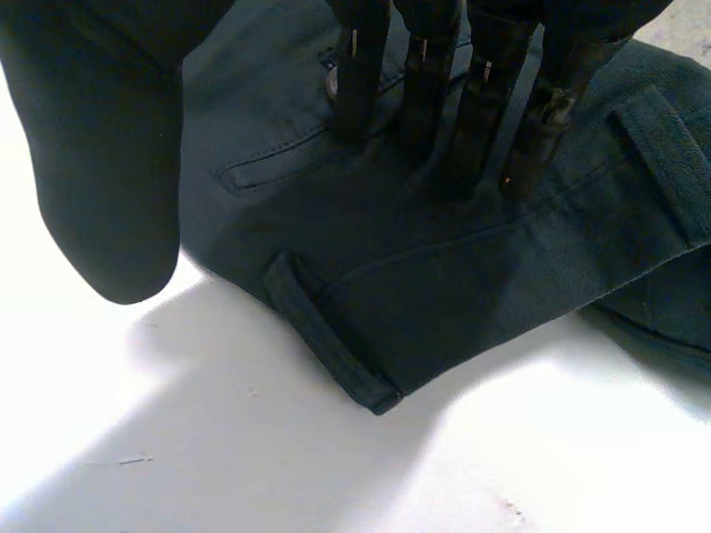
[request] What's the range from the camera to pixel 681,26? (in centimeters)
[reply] About 57.6 centimeters.
